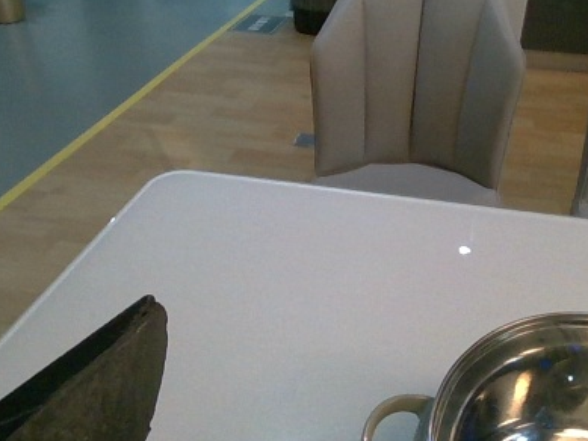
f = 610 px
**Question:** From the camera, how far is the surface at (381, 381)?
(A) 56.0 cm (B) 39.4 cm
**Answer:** (A)

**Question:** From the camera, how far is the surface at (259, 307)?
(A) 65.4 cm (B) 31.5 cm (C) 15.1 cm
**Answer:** (A)

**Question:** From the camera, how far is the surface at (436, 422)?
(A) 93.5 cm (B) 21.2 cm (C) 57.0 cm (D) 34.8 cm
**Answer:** (D)

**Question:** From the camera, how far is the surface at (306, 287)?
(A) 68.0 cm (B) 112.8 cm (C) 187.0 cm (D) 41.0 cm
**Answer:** (A)

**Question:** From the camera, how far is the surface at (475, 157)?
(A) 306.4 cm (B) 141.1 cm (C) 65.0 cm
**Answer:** (B)

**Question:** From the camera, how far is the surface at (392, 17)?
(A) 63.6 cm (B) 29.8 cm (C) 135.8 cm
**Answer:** (C)

